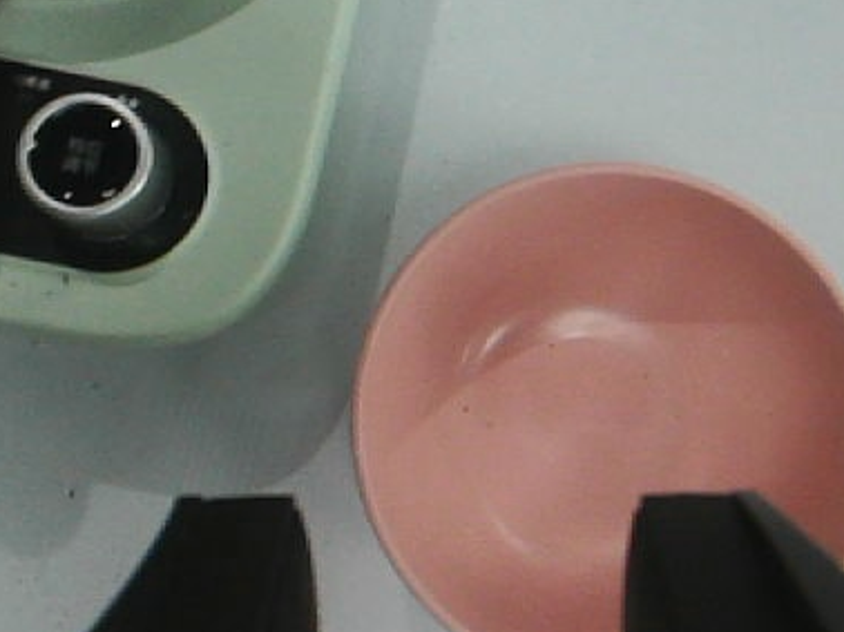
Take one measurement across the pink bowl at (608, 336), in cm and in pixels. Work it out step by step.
Real span ≈ 13.5 cm
Edge pixels: (382, 539), (829, 282)
Apparent span = √((829 - 382)² + (539 - 282)²) = 516 px
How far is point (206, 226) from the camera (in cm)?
28.6
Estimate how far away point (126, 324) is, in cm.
28.3
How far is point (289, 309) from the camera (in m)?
0.343
